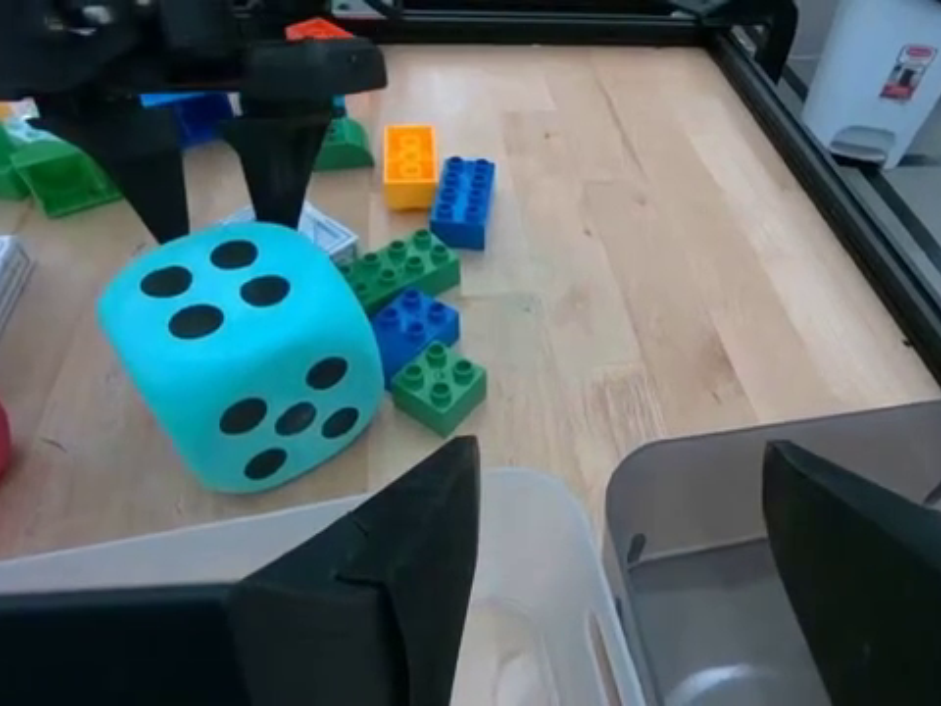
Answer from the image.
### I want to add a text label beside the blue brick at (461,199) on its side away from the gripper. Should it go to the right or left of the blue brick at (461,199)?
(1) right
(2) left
(2) left

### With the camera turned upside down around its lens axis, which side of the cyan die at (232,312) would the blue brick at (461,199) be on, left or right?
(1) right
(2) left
(2) left

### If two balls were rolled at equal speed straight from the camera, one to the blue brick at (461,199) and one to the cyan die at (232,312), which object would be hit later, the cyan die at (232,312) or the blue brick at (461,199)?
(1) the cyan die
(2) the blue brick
(2) the blue brick

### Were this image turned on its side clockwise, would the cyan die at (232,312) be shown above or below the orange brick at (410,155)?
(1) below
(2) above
(2) above

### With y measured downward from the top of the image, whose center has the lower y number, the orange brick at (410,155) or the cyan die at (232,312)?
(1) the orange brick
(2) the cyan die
(1) the orange brick

